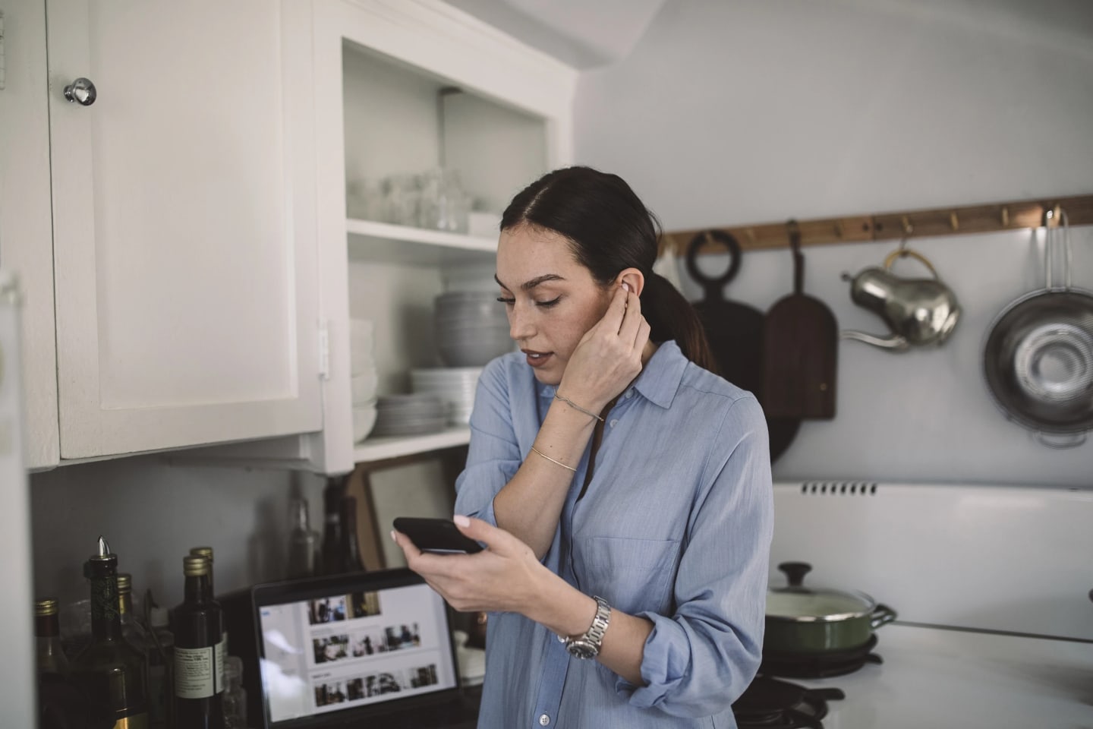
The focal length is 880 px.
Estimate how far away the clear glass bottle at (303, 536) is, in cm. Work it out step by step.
Endpoints: (304, 497), (299, 577)
Actual size ~ 16.2 cm
Apparent size = sqrt((304 - 299)**2 + (577 - 497)**2) = 80 px
Depth = focal length * actual size / apparent size = 880 * 16.2 / 80 = 178.2 cm
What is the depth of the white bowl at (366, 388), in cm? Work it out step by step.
Endpoints: (364, 370), (364, 404)
Actual size ~ 6.5 cm
Apparent size = 404 - 370 = 34 px
Depth = focal length * actual size / apparent size = 880 * 6.5 / 34 = 168.2 cm
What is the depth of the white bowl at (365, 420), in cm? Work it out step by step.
Endpoints: (360, 405), (361, 442)
Actual size ~ 6.9 cm
Apparent size = sqrt((361 - 360)**2 + (442 - 405)**2) = 37 px
Depth = focal length * actual size / apparent size = 880 * 6.9 / 37 = 164.1 cm
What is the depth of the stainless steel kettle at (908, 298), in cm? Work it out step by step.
Endpoints: (850, 297), (956, 297)
Actual size ~ 23.2 cm
Apparent size = 956 - 850 = 106 px
Depth = focal length * actual size / apparent size = 880 * 23.2 / 106 = 192.6 cm
